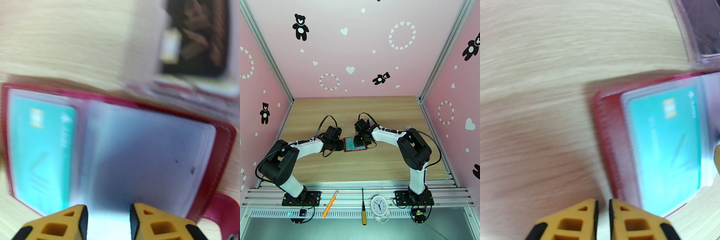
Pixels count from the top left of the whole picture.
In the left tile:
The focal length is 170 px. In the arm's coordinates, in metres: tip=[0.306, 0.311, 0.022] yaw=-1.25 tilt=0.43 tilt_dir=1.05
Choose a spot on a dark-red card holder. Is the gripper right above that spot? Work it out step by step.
Dark-red card holder: pixel (222, 153)
Going straight down, the gripper lands at: (112, 207)
Error right in the picture ≈ 0.060 m
Error up in the picture ≈ 0.036 m
Picture right, in the arm's axes = (cos(yaw), sin(yaw)) = (cos(-1.25), sin(-1.25)) = (0.315, -0.949)
Picture up, in the arm's axes = (-sin(yaw), cos(yaw)) = (0.949, 0.315)
Move = error right × picture right + error up × picture up = 0.060 × (0.315, -0.949) + 0.036 × (0.949, 0.315) = (0.053, -0.046) m
Goal = tip + move = (0.306, 0.311) + (0.053, -0.046) = (0.359, 0.265) m
Length of the move = √(0.053² + (-0.046)²) = 0.070 m
Lined up (within 0.02 m)? 0.070 ≥ 0.02, so no
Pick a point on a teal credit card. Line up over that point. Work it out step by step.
Teal credit card: pixel (40, 157)
Going straight down, the gripper lands at: (112, 207)
Error right in the picture ≈ -0.047 m
Error up in the picture ≈ 0.027 m
Picture right, in the arm's axes = (cos(yaw), sin(yaw)) = (cos(-1.25), sin(-1.25)) = (0.315, -0.949)
Picture up, in the arm's axes = (-sin(yaw), cos(yaw)) = (0.949, 0.315)
Move = error right × picture right + error up × picture up = -0.047 × (0.315, -0.949) + 0.027 × (0.949, 0.315) = (0.011, 0.053) m
Goal = tip + move = (0.306, 0.311) + (0.011, 0.053) = (0.317, 0.364) m
Length of the move = √(0.011² + 0.053²) = 0.054 m
Already lined up (within 0.02 m)? 0.054 ≥ 0.02, so no
